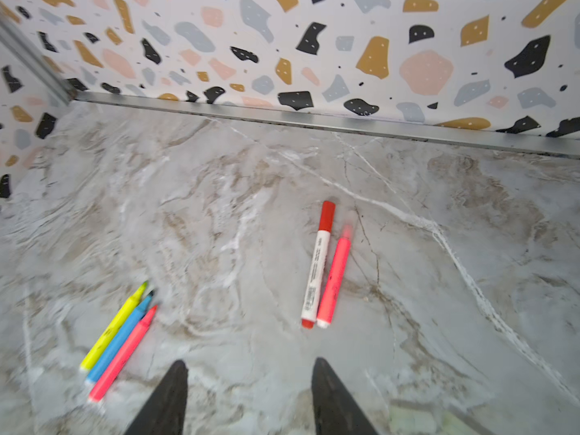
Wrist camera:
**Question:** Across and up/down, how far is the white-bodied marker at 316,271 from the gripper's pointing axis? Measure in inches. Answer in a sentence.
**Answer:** Aligning the claw with the white-bodied marker at 316,271 in the gripper's frame takes 3.1in right and 4.2in down.

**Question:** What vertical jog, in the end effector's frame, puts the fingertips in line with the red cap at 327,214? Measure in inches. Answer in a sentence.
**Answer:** The up/down offset of the red cap at 327,214 from the tool axis, in gripper coordinates, is 2.5in down.

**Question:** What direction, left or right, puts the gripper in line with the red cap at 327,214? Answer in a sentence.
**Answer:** The lateral correction needed for the red cap at 327,214 is to the right.

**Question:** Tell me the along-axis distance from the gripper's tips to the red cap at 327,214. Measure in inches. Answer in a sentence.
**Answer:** The approach depth from the fingertips to the red cap at 327,214 is about 9.6in.

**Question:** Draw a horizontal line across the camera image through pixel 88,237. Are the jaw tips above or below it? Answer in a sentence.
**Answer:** In the camera image, the jaw tips are below pixel 88,237.

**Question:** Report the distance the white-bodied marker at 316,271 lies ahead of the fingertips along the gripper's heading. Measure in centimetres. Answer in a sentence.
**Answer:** Along where the gripper points, the separation between its tips and the white-bodied marker at 316,271 is 19.4cm.

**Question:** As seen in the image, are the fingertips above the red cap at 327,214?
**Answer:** No.

